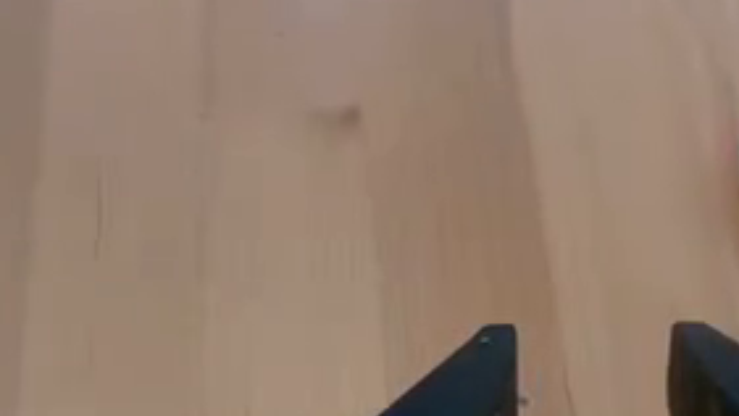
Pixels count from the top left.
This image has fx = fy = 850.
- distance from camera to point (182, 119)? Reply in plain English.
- Around 26.9 cm.
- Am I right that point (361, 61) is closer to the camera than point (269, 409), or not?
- no
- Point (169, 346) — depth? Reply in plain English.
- Close to 24.0 cm.
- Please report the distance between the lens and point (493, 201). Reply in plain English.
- 24.2 cm from the camera.
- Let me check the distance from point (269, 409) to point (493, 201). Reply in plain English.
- It's about 8.2 cm.
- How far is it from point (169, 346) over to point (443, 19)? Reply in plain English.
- Around 12.7 cm, point to point.
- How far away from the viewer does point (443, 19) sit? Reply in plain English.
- Maybe 27.1 cm.
